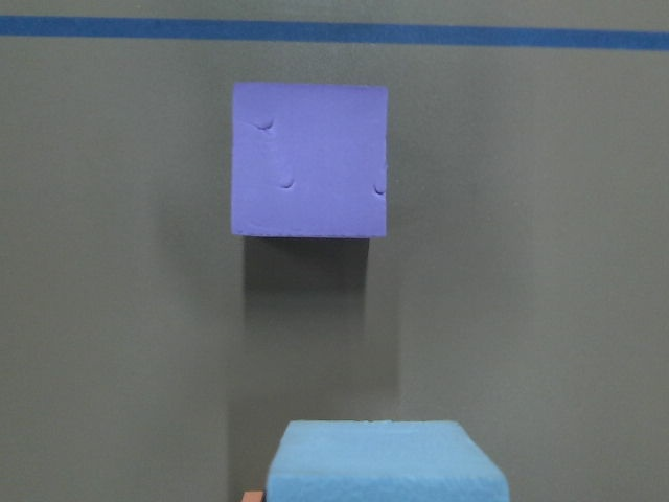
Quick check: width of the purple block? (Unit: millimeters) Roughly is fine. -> 61 millimeters
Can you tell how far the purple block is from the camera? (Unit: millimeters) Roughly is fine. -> 195 millimeters
